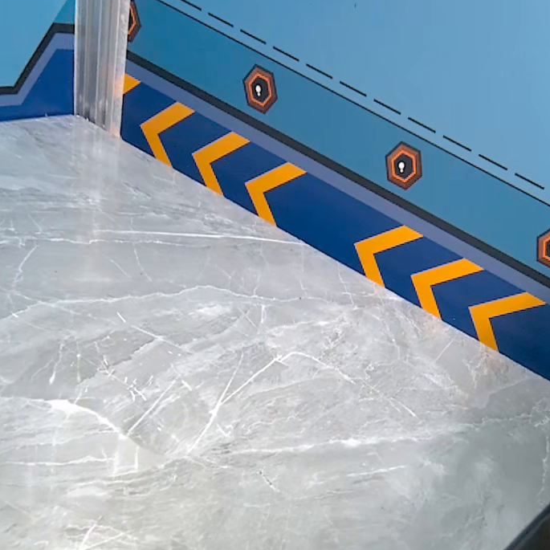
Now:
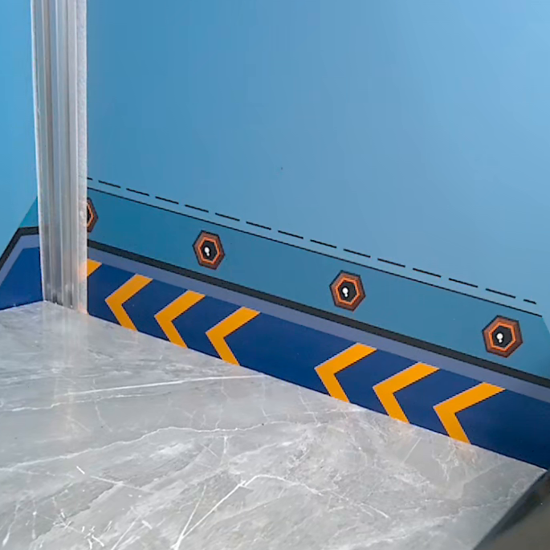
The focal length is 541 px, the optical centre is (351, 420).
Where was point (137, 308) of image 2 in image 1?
[175, 142]
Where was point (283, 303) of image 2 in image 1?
[333, 167]
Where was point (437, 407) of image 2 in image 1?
[473, 309]
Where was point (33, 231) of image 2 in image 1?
[68, 30]
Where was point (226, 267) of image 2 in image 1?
[276, 113]
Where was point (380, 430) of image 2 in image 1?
[415, 324]
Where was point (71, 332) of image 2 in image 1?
[106, 158]
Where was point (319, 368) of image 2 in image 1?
[359, 245]
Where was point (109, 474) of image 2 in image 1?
[149, 327]
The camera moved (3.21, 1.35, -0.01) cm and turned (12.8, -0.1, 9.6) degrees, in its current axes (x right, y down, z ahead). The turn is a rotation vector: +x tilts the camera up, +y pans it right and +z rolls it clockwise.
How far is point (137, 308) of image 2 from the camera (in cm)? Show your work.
Match in image 1: (175, 142)
Lens distortion: small, but non-square pixels can throw off triangulation
Estimated depth ~ 77.2 cm
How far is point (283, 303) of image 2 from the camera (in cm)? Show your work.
Match in image 1: (333, 167)
Lens distortion: small, but non-square pixels can throw off triangulation
Estimated depth ~ 70.6 cm
